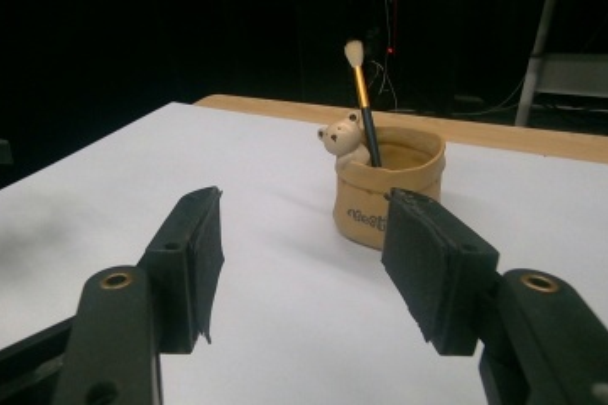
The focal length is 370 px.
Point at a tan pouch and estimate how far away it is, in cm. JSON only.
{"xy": [412, 147], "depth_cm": 29.1}
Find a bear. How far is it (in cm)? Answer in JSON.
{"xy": [340, 135], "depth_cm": 25.4}
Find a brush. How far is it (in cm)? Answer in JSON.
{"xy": [352, 49], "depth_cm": 29.3}
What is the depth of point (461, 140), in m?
0.440
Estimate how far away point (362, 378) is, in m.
0.212
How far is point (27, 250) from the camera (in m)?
0.387
